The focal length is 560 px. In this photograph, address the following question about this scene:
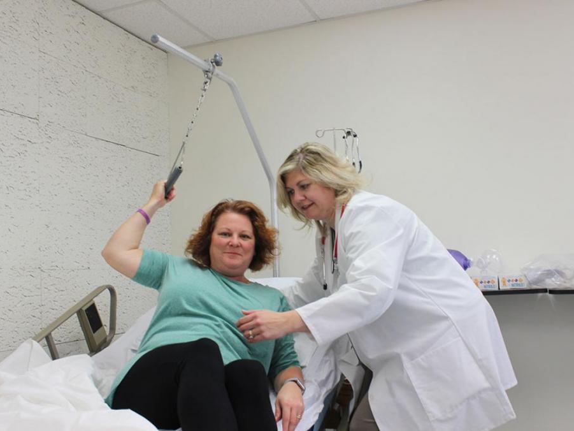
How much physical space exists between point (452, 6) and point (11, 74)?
2.07 metres

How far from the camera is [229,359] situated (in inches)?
65.9

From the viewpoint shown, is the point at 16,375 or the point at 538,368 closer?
the point at 16,375

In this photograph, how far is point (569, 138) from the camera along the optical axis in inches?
100

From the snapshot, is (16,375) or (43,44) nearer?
(16,375)

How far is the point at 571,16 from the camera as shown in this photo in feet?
8.45

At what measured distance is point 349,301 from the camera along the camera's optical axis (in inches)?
60.4

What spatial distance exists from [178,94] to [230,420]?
2505mm

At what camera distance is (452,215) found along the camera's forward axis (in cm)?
271

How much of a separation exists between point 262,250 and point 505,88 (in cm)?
147

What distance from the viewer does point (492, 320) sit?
1822 mm

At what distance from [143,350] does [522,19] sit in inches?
88.7

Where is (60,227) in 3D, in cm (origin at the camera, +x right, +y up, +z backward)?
(-104, -5, -260)

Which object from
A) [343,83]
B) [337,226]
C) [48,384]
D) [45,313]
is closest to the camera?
[48,384]

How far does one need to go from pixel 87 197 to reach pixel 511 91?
2.10m

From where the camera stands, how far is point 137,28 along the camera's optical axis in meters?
3.11

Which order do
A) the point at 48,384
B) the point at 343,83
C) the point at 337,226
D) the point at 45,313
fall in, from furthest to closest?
the point at 343,83 > the point at 45,313 > the point at 337,226 > the point at 48,384

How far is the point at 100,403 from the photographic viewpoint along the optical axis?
1.41 meters

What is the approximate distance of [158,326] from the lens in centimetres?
174

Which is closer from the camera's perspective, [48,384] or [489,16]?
[48,384]

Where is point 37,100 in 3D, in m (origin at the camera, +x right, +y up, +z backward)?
(-1.11, 0.51, -2.53)

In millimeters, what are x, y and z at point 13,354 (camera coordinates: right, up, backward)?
(-921, -468, -1906)

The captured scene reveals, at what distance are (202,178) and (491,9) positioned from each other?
1.77 m
